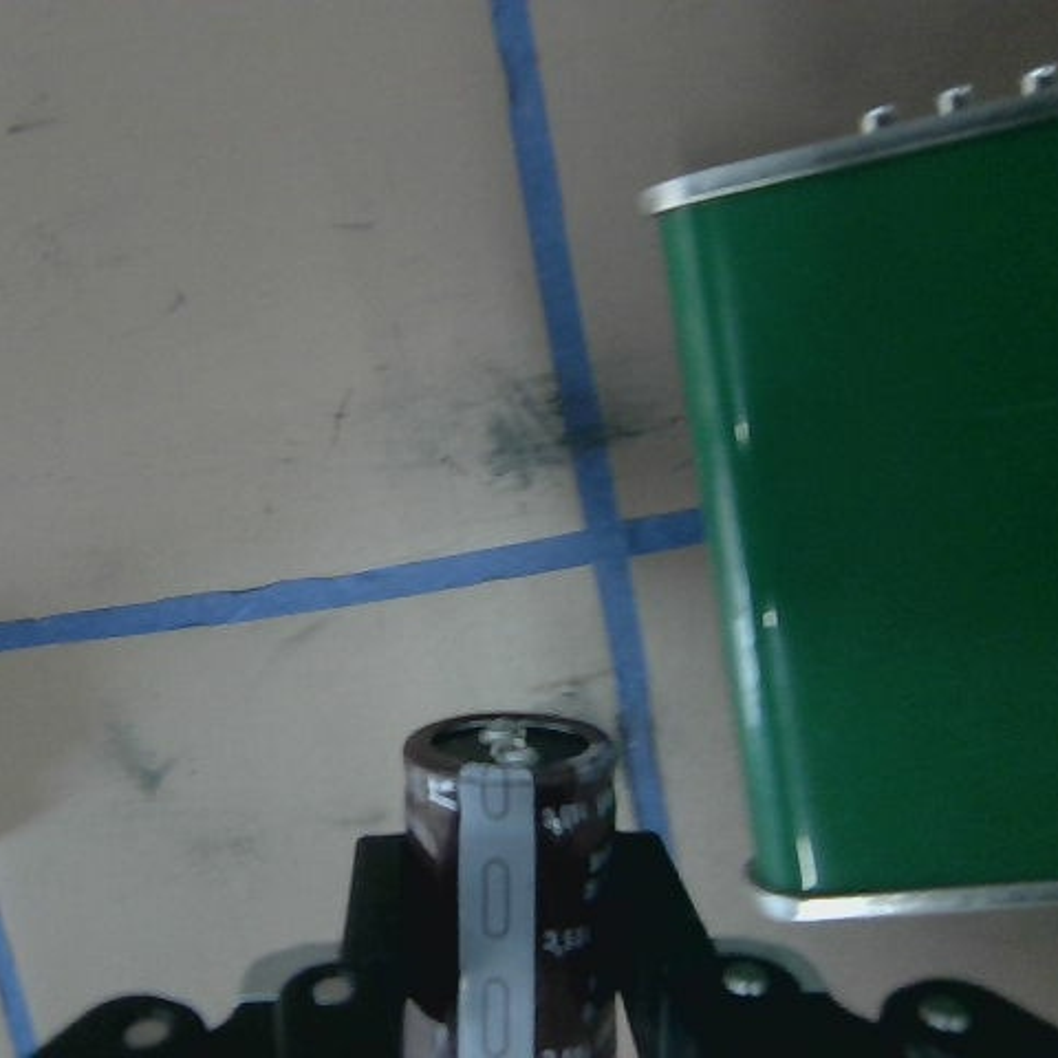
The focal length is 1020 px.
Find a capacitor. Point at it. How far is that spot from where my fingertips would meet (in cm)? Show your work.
Where the fingertips would meet: pixel (505, 898), depth ≈ 16.0 cm
Capacitor: pixel (512, 805), depth ≈ 13.1 cm
Ahead = object depth − fingertip depth = 13.1 − 16.0 = -2.9 cm
Right of the fingertips ≈ -0.1 cm
Down from the fingertips ≈ -2.3 cm
Straight-line distance = √(ahead² + right² + down²) = √((-2.9)² + (-0.1)² + (-2.3)²) = 3.7 cm
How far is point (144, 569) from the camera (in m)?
0.329
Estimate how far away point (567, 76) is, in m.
0.271
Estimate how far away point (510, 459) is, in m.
0.294
